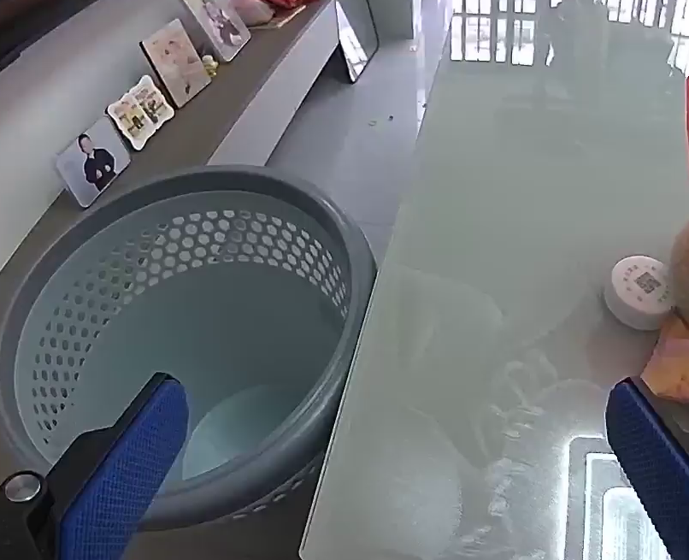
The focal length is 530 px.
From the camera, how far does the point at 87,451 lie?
0.270 feet

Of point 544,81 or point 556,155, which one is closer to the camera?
point 556,155

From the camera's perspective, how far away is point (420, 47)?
7.093 feet

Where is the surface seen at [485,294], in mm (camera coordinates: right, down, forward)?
(67, 7, 244)

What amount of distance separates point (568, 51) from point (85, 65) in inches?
38.49

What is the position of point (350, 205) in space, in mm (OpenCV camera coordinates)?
(15, -207, 1458)

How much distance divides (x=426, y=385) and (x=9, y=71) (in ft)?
3.149

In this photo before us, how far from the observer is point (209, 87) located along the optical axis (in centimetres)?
122.6

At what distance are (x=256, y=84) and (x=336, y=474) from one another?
3.867ft

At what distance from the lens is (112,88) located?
106.7 cm

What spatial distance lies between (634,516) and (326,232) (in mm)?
243

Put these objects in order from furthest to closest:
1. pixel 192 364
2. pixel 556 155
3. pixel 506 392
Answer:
pixel 192 364 > pixel 556 155 > pixel 506 392

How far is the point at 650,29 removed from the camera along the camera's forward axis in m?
0.458

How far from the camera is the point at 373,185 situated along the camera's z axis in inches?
59.47

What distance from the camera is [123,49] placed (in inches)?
42.21

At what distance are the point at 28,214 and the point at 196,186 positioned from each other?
71.9cm

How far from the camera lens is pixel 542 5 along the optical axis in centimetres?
51.0

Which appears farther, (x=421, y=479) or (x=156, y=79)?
(x=156, y=79)

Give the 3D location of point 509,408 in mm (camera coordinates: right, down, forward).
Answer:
(66, 53, 202)

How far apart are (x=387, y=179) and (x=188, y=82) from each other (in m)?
0.643

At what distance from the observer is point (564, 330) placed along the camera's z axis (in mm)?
223

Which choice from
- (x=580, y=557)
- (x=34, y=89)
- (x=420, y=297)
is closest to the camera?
(x=580, y=557)

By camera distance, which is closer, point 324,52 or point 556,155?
point 556,155
